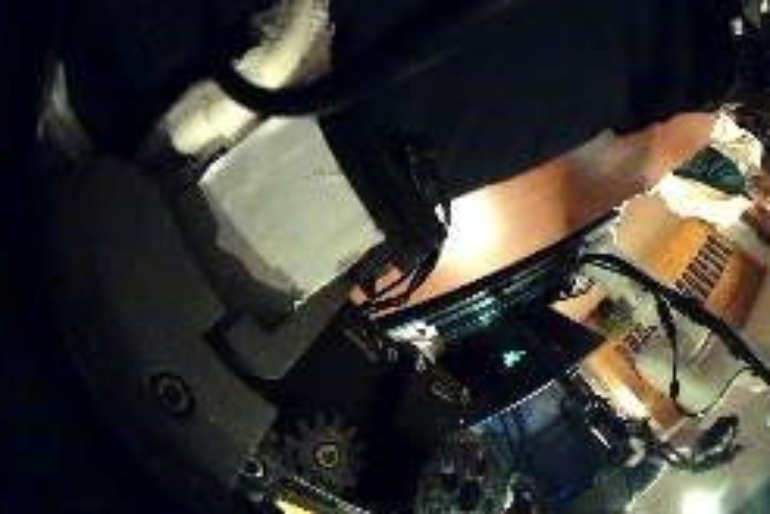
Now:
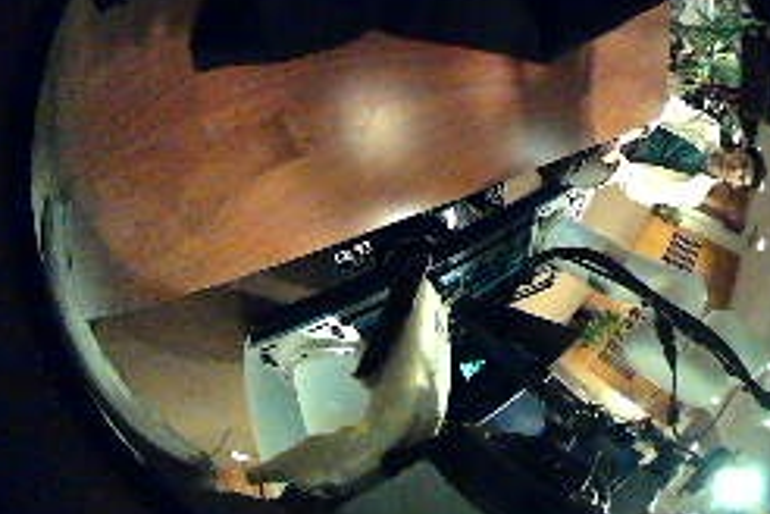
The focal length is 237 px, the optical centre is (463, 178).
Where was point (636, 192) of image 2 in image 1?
[676, 205]
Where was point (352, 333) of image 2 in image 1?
[431, 331]
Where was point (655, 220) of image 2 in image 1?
[692, 221]
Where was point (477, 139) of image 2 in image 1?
[558, 213]
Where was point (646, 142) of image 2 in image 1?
[691, 160]
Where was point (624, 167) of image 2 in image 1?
[667, 180]
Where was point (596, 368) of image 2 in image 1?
[611, 361]
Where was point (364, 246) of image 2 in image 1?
hidden
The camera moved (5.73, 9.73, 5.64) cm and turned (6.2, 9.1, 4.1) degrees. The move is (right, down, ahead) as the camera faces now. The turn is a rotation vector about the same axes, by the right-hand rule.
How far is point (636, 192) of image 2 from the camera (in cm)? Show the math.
Match in image 1: (676, 205)
Lens distortion: too large to triangulate
Estimated depth ≈ 95.7 cm
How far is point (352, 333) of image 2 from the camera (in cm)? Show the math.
Match in image 1: (431, 331)
Lens distortion: too large to triangulate
Estimated depth ≈ 25.0 cm
